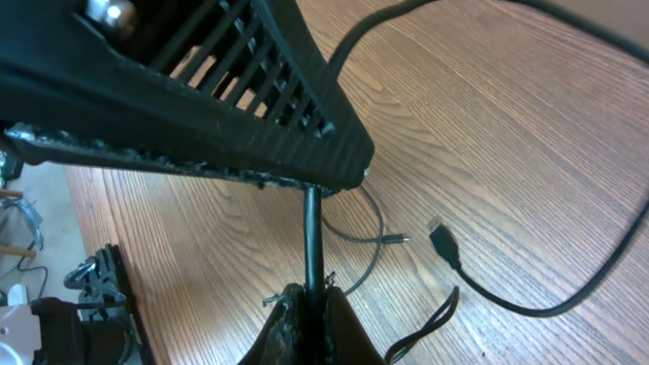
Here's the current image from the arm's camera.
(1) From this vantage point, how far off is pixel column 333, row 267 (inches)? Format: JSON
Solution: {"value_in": 17.0}
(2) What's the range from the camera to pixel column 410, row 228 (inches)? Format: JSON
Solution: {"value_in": 16.6}
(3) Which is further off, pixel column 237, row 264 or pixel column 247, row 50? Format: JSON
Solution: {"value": "pixel column 237, row 264"}
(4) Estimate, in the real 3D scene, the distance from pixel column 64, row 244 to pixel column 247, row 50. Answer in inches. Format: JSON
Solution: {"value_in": 94.1}
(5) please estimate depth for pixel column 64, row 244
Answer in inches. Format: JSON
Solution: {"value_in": 75.2}
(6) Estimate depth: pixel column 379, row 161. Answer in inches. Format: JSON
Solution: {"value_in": 18.3}
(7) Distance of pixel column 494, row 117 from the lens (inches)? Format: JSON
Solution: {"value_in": 17.3}
